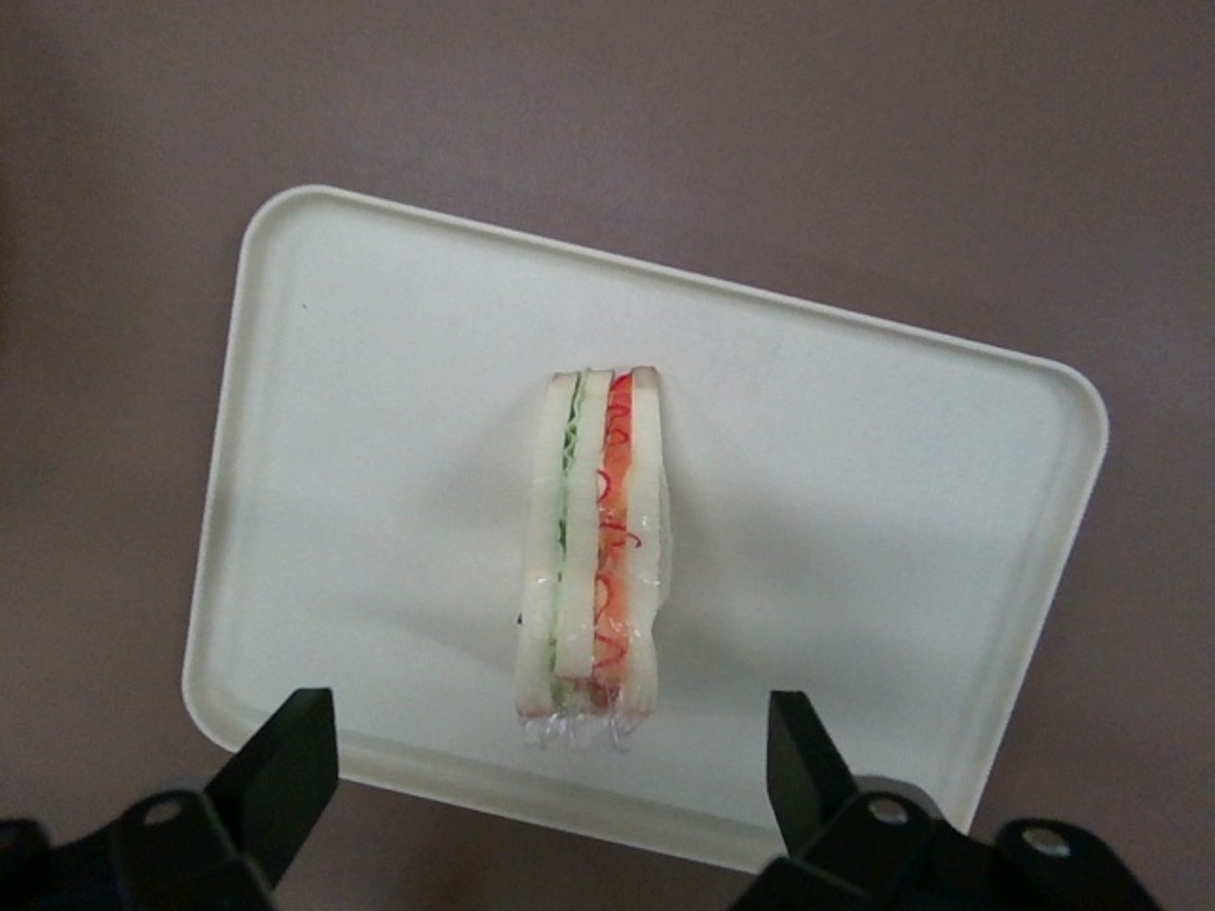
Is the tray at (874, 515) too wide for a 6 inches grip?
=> Yes.
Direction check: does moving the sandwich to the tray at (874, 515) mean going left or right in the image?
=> Right.
